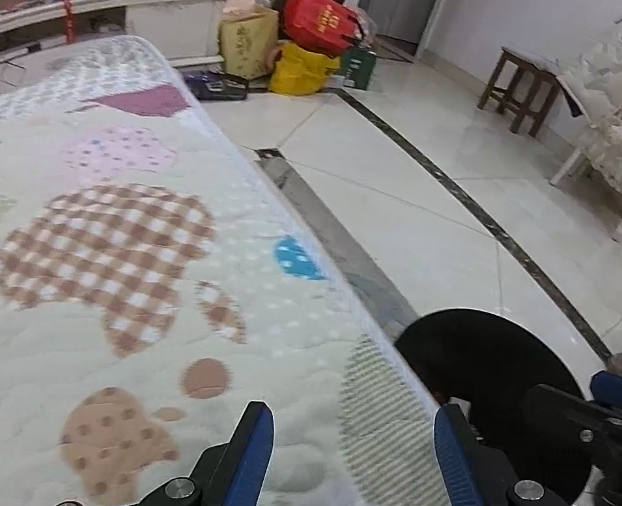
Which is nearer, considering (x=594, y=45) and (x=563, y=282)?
(x=563, y=282)

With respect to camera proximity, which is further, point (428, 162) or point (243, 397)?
point (428, 162)

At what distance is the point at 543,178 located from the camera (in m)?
1.789

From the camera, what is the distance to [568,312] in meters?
1.046

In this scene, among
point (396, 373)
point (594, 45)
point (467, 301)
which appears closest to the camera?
point (396, 373)

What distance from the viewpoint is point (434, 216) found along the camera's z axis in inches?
49.05

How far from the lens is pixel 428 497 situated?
0.449 ft

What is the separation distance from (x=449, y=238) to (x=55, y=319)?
115.0cm

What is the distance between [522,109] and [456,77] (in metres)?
0.833

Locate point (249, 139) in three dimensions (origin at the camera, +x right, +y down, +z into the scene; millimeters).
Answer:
(-221, -402, 1373)

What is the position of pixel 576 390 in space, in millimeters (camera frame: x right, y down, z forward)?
(243, 118, 293)

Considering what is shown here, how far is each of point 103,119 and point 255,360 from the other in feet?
0.933

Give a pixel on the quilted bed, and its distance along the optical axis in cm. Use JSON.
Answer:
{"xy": [111, 257], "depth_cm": 20.2}

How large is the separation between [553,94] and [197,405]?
2707 mm

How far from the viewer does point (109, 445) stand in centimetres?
13.1

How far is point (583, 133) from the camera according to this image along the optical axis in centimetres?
155.0

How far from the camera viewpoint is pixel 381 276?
38.53 inches

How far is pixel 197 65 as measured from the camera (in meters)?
1.584
